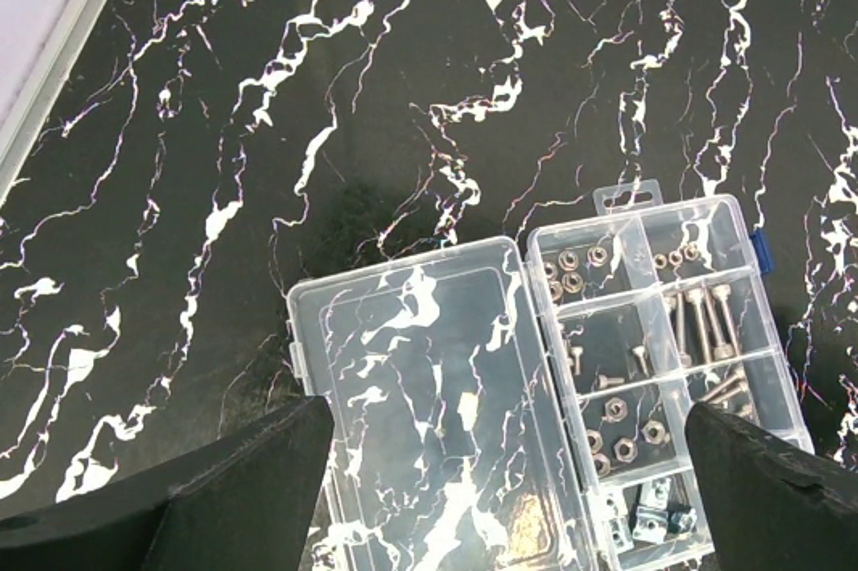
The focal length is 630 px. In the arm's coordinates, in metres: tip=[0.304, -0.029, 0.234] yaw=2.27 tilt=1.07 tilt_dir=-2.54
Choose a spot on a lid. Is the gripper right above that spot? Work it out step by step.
Lid: pixel (456, 501)
Where the gripper would land: (447, 444)
Gap right in the image ≈ 0.006 m
Gap up in the image ≈ -0.032 m
Image right, in the arm's axes = (cos(yaw), sin(yaw)) = (cos(2.27), sin(2.27)) = (-0.644, 0.765)
Image up, in the arm's axes = (-sin(yaw), cos(yaw)) = (-0.765, -0.644)
Move = gap right · image right + gap up · image up = 0.006 · (-0.644, 0.765) + (-0.032) · (-0.765, -0.644) = (0.021, 0.025) m
Goal = tip + move = (0.304, -0.029) + (0.021, 0.025) = (0.325, -0.004) m
Length of the move = √(0.021² + 0.025²) = 0.033 m
Lined up (within 0.02 m)? 0.033 ≥ 0.02, so no
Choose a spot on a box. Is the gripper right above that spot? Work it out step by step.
Box: pixel (470, 365)
Where the gripper would land: (447, 444)
Gap right in the image ≈ 0.012 m
Gap up in the image ≈ 0.046 m
Image right, in the arm's axes = (cos(yaw), sin(yaw)) = (cos(2.27), sin(2.27)) = (-0.644, 0.765)
Image up, in the arm's axes = (-sin(yaw), cos(yaw)) = (-0.765, -0.644)
Move = gap right · image right + gap up · image up = 0.012 · (-0.644, 0.765) + 0.046 · (-0.765, -0.644) = (-0.043, -0.020) m
Goal = tip + move = (0.304, -0.029) + (-0.043, -0.020) = (0.261, -0.049) m
Length of the move = √((-0.043)² + (-0.020)²) = 0.047 m
Lined up (within 0.02 m)? 0.047 ≥ 0.02, so no
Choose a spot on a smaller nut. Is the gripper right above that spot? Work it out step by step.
Smaller nut: pixel (623, 446)
Where the gripper would land: (447, 444)
Gap right in the image ≈ 0.106 m
Gap up in the image ≈ 0.000 m
Image right, in the arm's axes = (cos(yaw), sin(yaw)) = (cos(2.27), sin(2.27)) = (-0.644, 0.765)
Image up, in the arm's axes = (-sin(yaw), cos(yaw)) = (-0.765, -0.644)
Move = gap right · image right + gap up · image up = 0.106 · (-0.644, 0.765) + 0.000 · (-0.765, -0.644) = (-0.068, 0.081) m
Goal = tip + move = (0.304, -0.029) + (-0.068, 0.081) = (0.236, 0.052) m
Length of the move = √((-0.068)² + 0.081²) = 0.106 m
Lined up (within 0.02 m)? 0.106 ≥ 0.02, so no
